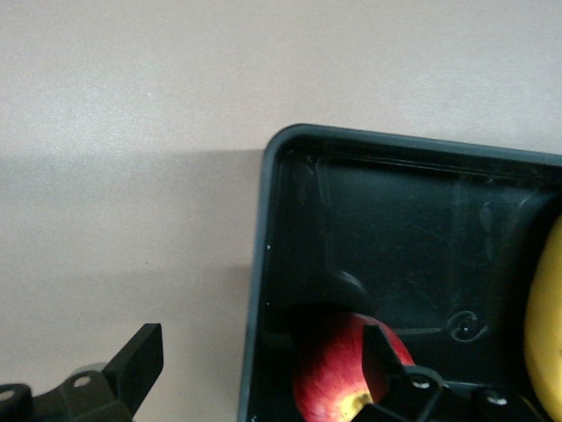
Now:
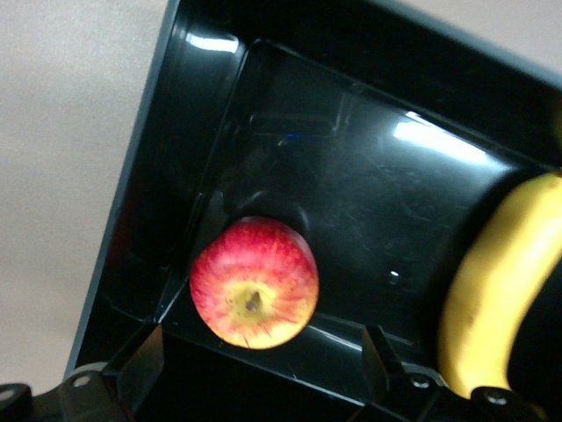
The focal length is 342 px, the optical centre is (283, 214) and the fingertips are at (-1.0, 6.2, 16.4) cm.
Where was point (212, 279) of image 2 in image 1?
[324, 401]
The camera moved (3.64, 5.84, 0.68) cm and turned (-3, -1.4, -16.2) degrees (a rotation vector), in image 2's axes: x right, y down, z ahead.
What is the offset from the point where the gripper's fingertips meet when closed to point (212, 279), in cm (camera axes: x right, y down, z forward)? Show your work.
Match in image 1: (324, 401)
Lens distortion: small
With the camera's turn undone = (324, 401) rotated by (3, 1.4, 16.2) degrees = (281, 384)
Shift in y = 384 - 279 = 105 px
Pixels from centre = 384 - 214 = 170 px
Depth = (focal length * move down - pixels from centre * move ahead) / shift = (342 * 5.84 - 170 * 0.68) / 105 = (1997.28 - 115.6) / 105 = 1881.68 / 105 = 17.9 cm
Right of the camera = (x - centre x) * depth / focal length = (212 - 283) * 17.9 / 342 = -3.7 cm
Down from the camera = (y - centre y) * depth / focal length = (279 - 214) * 17.9 / 342 = 3.4 cm
From the fingertips = (right, down, depth) - fingertips = (-3.7, 3.4, 17.9) - (-1.0, 6.2, 16.4) = (-2.7, -2.8, 1.5) cm
Between the fingers? no
